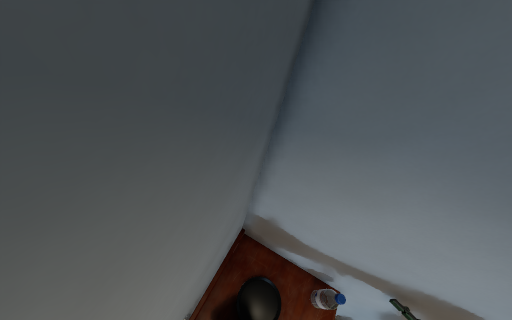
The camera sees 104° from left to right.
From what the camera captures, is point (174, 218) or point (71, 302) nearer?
point (71, 302)

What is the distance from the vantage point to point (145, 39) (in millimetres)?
67

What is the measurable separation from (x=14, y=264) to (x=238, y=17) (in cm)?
13.6

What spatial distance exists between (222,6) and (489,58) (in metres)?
0.26

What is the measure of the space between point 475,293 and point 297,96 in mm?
594

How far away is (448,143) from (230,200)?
12.51 inches

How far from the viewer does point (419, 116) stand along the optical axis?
0.836 ft

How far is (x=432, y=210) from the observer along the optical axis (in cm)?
34.6

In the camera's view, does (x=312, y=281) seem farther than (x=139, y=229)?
Yes

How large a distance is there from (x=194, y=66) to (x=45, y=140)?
0.207ft

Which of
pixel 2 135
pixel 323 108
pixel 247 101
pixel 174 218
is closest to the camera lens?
pixel 2 135

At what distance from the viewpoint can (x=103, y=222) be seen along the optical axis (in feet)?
0.30

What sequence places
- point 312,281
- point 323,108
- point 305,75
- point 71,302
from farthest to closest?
1. point 312,281
2. point 323,108
3. point 305,75
4. point 71,302

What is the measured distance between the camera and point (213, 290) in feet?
2.68

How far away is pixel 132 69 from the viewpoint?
68 mm

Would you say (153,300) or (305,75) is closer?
(153,300)

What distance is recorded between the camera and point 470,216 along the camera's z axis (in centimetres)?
31.9

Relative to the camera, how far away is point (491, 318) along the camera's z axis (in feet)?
1.59

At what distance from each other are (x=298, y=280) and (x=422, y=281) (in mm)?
491

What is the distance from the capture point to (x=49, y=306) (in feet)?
0.28

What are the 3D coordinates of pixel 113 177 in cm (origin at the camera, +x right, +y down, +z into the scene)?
(-5.9, 0.7, 8.3)

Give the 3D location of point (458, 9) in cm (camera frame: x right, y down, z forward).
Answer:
(18.1, -13.5, 18.0)

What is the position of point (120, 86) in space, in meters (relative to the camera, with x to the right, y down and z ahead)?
(-0.045, -0.024, 0.067)
